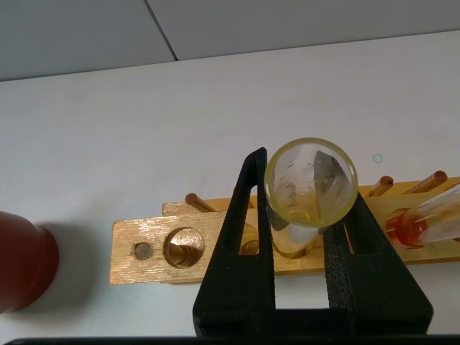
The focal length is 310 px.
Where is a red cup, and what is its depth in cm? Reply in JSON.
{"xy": [10, 249], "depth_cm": 21.1}
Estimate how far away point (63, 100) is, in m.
0.32
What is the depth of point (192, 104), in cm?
30.6
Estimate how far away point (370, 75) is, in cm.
29.9
